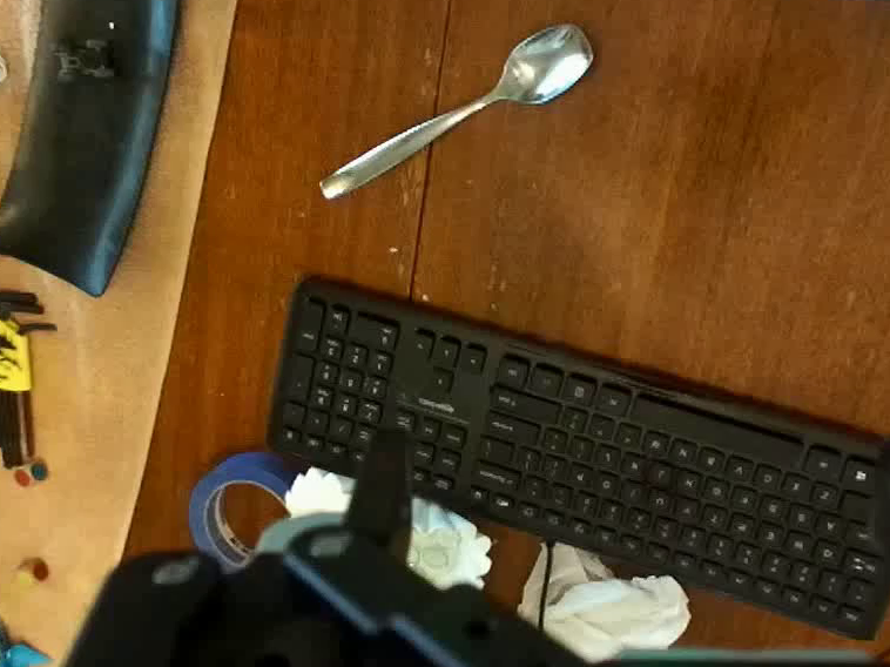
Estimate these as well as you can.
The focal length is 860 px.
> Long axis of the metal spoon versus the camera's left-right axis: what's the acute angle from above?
32 degrees.
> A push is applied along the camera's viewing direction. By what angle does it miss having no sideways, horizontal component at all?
21 degrees.
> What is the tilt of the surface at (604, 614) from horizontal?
1 degree.
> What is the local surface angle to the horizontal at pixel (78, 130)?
5 degrees.
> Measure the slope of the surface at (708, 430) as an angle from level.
6 degrees.
